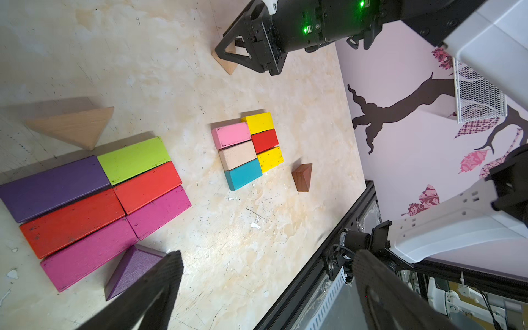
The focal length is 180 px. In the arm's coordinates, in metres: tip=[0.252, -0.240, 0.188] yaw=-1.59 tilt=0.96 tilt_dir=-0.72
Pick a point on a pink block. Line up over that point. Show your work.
Pink block: at (68, 265)
Where the gripper would land: (167, 227)
Error right in the picture ≈ -0.078 m
Error up in the picture ≈ -0.020 m
Picture right, in the arm's axes = (cos(yaw), sin(yaw)) = (cos(-1.59), sin(-1.59)) = (-0.019, -1.000)
Picture up, in the arm's axes = (-sin(yaw), cos(yaw)) = (1.000, -0.019)
Move = error right * picture right + error up * picture up = -0.078 * (-0.019, -1.000) + (-0.020) * (1.000, -0.019) = (-0.019, 0.078) m
New position = tip + move = (0.252, -0.240) + (-0.019, 0.078) = (0.233, -0.162) m
Length of the move = sqrt((-0.019)^2 + 0.078^2) = 0.080 m
Lined up already (within 0.02 m)? 0.080 >= 0.02, so no
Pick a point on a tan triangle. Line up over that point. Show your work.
Tan triangle: at (77, 128)
Where the gripper would land: (167, 227)
Error right in the picture ≈ -0.087 m
Error up in the picture ≈ 0.085 m
Picture right, in the arm's axes = (cos(yaw), sin(yaw)) = (cos(-1.59), sin(-1.59)) = (-0.019, -1.000)
Picture up, in the arm's axes = (-sin(yaw), cos(yaw)) = (1.000, -0.019)
Move = error right * picture right + error up * picture up = -0.087 * (-0.019, -1.000) + 0.085 * (1.000, -0.019) = (0.087, 0.085) m
New position = tip + move = (0.252, -0.240) + (0.087, 0.085) = (0.339, -0.155) m
Length of the move = sqrt(0.087^2 + 0.085^2) = 0.122 m
Lined up already (within 0.02 m)? 0.122 >= 0.02, so no
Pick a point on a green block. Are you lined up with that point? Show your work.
Green block: at (131, 161)
Where the gripper would land: (167, 227)
Error right in the picture ≈ -0.045 m
Error up in the picture ≈ 0.067 m
Picture right, in the arm's axes = (cos(yaw), sin(yaw)) = (cos(-1.59), sin(-1.59)) = (-0.019, -1.000)
Picture up, in the arm's axes = (-sin(yaw), cos(yaw)) = (1.000, -0.019)
Move = error right * picture right + error up * picture up = -0.045 * (-0.019, -1.000) + 0.067 * (1.000, -0.019) = (0.068, 0.044) m
New position = tip + move = (0.252, -0.240) + (0.068, 0.044) = (0.320, -0.196) m
Length of the move = sqrt(0.068^2 + 0.044^2) = 0.081 m
Lined up (within 0.02 m)? 0.081 >= 0.02, so no
